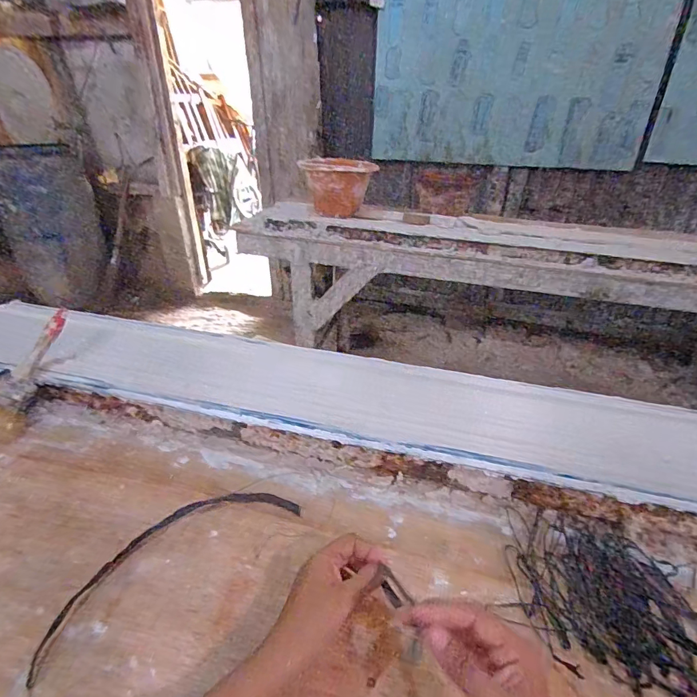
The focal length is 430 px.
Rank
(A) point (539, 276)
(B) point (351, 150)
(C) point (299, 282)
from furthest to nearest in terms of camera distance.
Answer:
1. (B) point (351, 150)
2. (C) point (299, 282)
3. (A) point (539, 276)

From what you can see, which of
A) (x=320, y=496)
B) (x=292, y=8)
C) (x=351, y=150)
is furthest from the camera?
(x=351, y=150)

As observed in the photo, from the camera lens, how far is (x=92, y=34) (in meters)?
2.108

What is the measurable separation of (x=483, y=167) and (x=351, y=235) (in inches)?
38.89

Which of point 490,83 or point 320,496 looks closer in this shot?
point 320,496

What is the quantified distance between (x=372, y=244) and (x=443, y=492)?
3.274 feet

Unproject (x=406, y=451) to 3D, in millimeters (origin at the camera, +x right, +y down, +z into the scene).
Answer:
(69, 122, 506)

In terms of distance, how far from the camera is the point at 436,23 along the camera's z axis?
1782mm

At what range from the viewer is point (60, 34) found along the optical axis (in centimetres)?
209.8

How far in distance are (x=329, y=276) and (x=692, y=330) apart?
5.907ft

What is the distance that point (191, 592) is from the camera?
416 mm

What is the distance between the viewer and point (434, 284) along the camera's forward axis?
2332 mm

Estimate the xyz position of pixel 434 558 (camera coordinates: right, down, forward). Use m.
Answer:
(0.093, 0.226, 0.460)

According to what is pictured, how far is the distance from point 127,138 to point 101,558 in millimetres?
2534

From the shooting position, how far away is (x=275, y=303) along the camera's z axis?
2583 mm

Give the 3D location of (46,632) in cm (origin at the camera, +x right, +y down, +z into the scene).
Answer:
(-27.0, 25.4, 38.2)

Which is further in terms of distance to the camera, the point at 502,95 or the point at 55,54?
the point at 55,54

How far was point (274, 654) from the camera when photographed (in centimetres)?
33.7

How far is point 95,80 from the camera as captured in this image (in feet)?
7.195

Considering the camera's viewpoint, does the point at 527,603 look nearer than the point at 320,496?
Yes

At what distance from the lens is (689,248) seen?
1333 mm

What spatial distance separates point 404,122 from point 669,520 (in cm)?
196.8

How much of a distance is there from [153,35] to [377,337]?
6.083ft
